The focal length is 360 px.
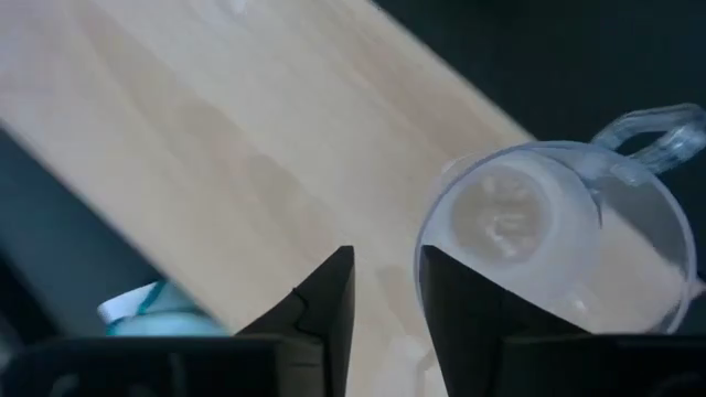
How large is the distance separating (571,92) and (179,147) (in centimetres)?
22.3

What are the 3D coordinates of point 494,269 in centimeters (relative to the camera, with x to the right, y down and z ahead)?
(6.8, 3.3, 17.5)

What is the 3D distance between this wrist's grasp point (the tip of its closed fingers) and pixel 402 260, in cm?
7.6

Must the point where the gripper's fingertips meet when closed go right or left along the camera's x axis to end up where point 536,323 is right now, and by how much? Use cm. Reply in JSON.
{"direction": "right", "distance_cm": 2.1}

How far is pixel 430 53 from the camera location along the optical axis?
17.5 centimetres

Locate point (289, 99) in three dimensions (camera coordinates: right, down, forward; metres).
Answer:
(-0.035, -0.054, 0.188)

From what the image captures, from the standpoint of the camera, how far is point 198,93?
0.198 m

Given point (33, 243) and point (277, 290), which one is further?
point (33, 243)

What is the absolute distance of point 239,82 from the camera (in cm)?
19.3

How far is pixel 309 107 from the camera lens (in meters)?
0.187

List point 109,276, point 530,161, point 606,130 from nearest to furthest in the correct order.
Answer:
point 530,161
point 606,130
point 109,276

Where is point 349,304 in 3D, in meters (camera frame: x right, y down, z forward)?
(-0.002, 0.023, 0.082)

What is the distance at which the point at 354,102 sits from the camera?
0.182 m

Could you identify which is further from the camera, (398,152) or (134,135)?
(134,135)

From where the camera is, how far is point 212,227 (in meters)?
0.205

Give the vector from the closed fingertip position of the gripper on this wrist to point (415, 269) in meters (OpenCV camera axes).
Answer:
(0.020, 0.015, 0.073)

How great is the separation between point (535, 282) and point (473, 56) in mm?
127

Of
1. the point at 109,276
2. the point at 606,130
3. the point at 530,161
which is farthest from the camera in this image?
the point at 109,276

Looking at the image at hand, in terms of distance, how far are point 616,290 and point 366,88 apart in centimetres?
15.4

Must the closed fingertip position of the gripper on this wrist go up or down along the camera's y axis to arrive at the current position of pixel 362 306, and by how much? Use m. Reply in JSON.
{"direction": "down", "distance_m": 0.036}

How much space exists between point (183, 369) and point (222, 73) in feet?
0.620

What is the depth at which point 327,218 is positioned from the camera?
0.190 metres

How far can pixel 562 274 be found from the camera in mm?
169

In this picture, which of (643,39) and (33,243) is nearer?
(643,39)

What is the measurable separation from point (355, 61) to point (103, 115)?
6.16 inches

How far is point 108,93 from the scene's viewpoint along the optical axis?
0.688ft
